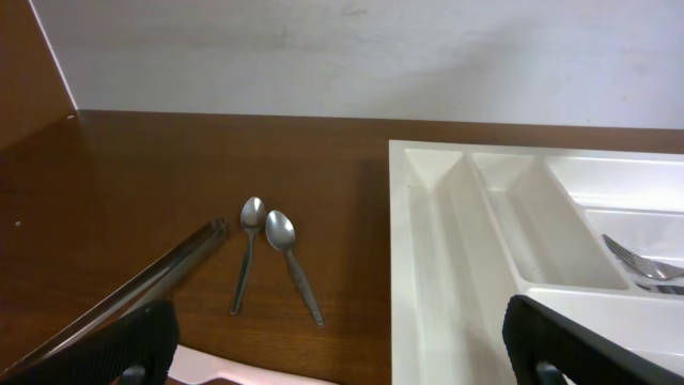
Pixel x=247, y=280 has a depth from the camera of 32 cm.
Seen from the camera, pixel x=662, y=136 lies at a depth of 56 cm.
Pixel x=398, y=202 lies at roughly 33 cm from the camera.
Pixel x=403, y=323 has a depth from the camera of 22 cm.
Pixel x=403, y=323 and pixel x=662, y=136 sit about 61 cm from each other.
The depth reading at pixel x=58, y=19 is 59 cm.
